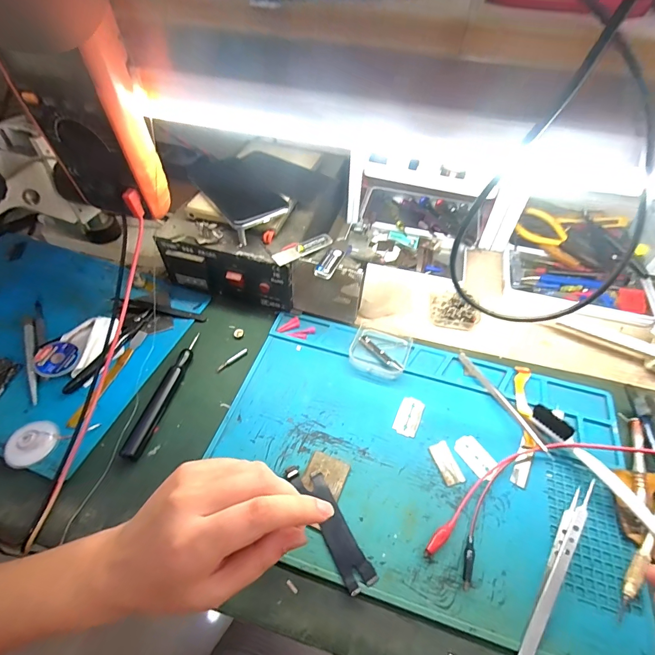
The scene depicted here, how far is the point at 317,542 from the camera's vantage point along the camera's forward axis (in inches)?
11.80

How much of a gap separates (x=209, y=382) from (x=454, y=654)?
1.022ft

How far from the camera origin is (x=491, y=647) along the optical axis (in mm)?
263

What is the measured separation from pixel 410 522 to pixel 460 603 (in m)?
0.063

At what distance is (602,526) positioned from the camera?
0.315 metres

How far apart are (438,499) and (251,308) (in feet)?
0.978

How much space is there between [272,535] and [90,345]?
0.312m

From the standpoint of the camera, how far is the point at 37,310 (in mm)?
449

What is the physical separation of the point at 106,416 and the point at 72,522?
0.313ft

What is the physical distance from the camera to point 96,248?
0.509 m

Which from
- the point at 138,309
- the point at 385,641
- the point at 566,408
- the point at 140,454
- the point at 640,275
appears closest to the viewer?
the point at 385,641

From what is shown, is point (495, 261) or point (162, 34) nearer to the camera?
point (162, 34)

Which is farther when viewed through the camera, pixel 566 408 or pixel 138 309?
pixel 138 309

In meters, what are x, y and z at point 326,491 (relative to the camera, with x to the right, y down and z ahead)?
(-0.001, 0.145, 0.325)

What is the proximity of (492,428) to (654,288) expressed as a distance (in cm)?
33.3

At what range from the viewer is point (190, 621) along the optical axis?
3.104ft

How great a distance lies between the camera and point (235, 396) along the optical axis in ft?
1.279

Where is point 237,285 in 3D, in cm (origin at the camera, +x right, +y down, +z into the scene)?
(-10.9, -5.1, 44.3)

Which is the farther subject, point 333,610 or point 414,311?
point 414,311

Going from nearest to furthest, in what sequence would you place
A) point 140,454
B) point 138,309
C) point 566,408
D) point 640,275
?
point 140,454 → point 566,408 → point 138,309 → point 640,275

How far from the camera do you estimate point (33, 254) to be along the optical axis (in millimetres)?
489

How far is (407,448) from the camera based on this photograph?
0.353 m

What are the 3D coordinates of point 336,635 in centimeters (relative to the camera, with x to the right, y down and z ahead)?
(0.6, 22.3, 26.6)
